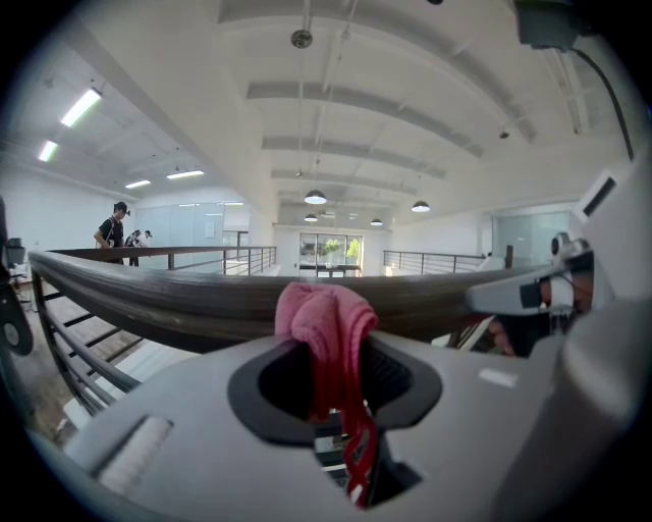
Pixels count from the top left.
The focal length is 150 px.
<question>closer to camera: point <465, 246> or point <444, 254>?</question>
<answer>point <465, 246></answer>
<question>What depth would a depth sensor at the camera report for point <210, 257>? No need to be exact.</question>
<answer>4.0 metres</answer>
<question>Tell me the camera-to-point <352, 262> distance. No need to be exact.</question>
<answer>7.7 metres</answer>
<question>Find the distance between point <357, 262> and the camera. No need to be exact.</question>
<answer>7.7 metres</answer>
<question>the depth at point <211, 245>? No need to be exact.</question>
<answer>4.0 metres</answer>
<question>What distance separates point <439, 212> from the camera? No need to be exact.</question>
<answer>4.4 metres</answer>
